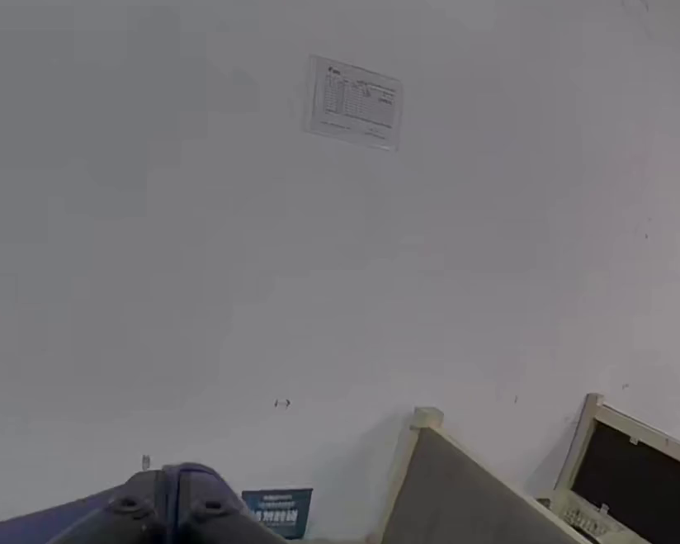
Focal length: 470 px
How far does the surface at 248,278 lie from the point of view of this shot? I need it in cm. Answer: approx. 90.4 cm
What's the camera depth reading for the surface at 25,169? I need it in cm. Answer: approx. 67.7 cm
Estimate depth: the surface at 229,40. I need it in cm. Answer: approx. 82.3 cm
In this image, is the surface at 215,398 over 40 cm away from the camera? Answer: yep
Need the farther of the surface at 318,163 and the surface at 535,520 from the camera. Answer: the surface at 318,163
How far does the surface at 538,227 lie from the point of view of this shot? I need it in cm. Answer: approx. 128.3 cm
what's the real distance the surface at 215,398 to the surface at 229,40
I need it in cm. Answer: approx. 71.4 cm
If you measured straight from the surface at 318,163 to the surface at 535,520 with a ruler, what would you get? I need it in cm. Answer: approx. 78.1 cm
